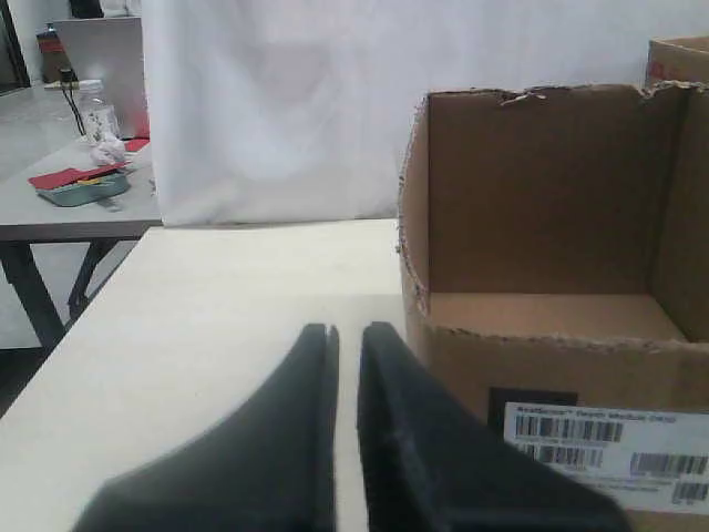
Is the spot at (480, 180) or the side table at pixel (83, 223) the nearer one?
The spot at (480, 180)
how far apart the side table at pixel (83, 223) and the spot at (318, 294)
0.442 meters
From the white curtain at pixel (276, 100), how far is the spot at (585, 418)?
0.543 meters
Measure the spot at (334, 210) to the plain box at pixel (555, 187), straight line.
0.324 meters
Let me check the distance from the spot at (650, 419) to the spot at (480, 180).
0.298 meters
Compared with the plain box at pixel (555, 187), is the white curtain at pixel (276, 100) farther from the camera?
Yes
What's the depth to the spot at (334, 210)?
0.711 meters
